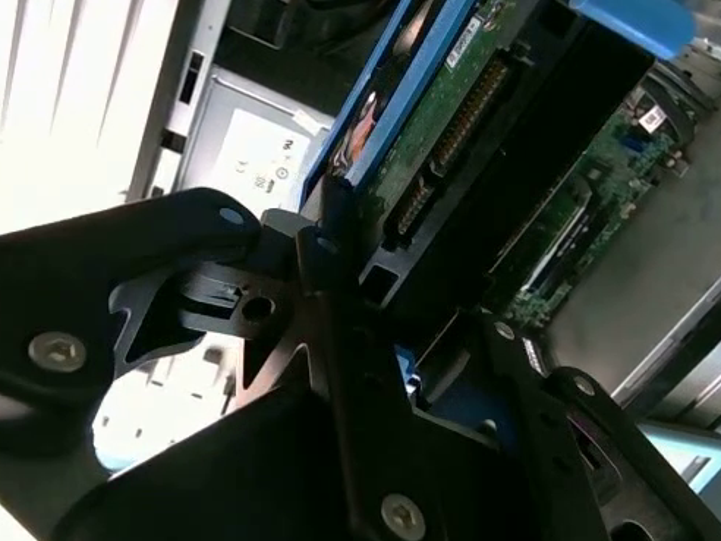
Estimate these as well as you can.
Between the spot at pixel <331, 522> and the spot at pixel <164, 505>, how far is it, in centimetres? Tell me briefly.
1.9 cm or so.

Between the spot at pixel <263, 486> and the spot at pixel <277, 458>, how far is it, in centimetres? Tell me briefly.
0.5 cm or so.

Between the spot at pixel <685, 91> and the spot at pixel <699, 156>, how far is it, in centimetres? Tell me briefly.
8.9 cm or so.

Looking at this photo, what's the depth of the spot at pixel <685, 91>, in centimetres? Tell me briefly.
It's 37.0 cm away.

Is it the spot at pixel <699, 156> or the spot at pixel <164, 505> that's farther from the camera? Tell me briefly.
The spot at pixel <699, 156> is the farther one.

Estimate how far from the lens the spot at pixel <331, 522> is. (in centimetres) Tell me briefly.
About 6.7 cm.

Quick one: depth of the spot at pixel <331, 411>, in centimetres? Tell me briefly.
Roughly 7.7 cm.

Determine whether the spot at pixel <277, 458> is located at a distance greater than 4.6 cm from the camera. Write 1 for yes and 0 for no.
1

